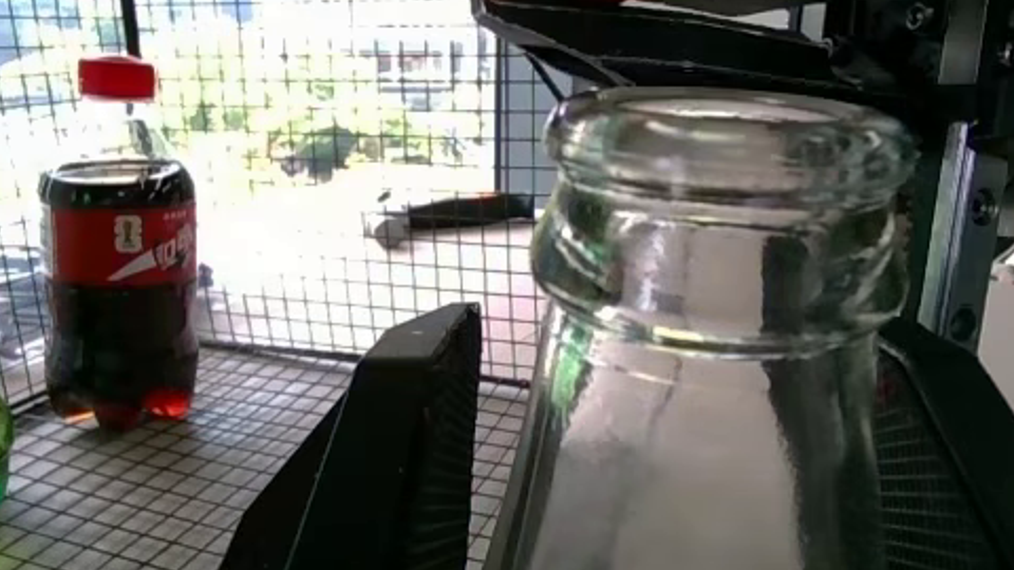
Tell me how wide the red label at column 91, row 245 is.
3.1 centimeters
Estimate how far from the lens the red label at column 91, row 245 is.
33.4 centimeters
